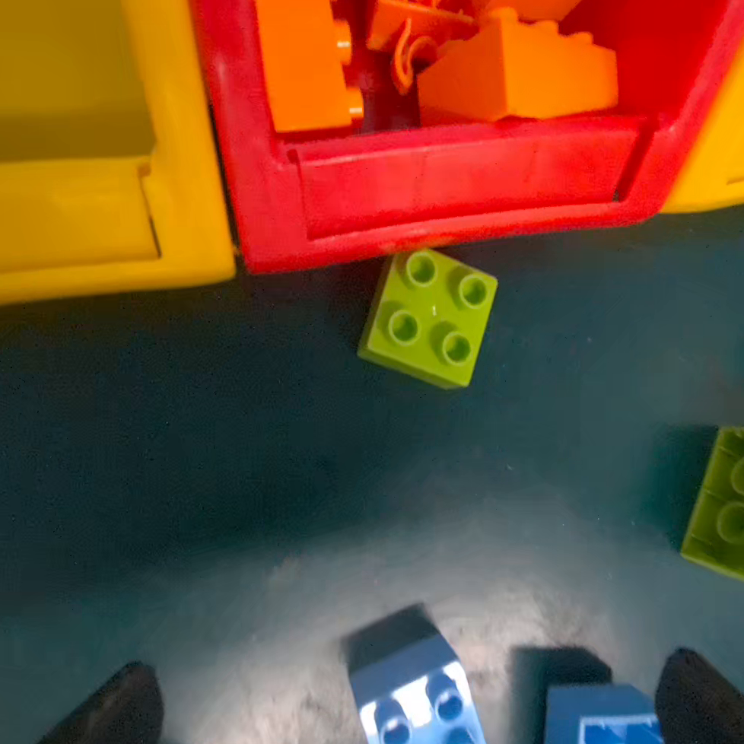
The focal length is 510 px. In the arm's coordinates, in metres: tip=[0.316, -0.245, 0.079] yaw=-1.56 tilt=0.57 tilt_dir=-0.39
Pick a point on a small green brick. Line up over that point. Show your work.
Small green brick: pixel (427, 316)
Where the gripper would land: (346, 563)
Error right in the picture ≈ 0.021 m
Error up in the picture ≈ 0.069 m
Picture right, in the arm's axes = (cos(yaw), sin(yaw)) = (cos(-1.56), sin(-1.56)) = (0.011, -1.000)
Picture up, in the arm's axes = (-sin(yaw), cos(yaw)) = (1.000, 0.011)
Move = error right * picture right + error up * picture up = 0.021 * (0.011, -1.000) + 0.069 * (1.000, 0.011) = (0.069, -0.020) m
Target = tip + move = (0.316, -0.245) + (0.069, -0.020) = (0.385, -0.265) m
Length of the move = sqrt(0.069^2 + (-0.020)^2) = 0.072 m
Lined up before moving (within 0.02 m)? 0.072 >= 0.02, so no
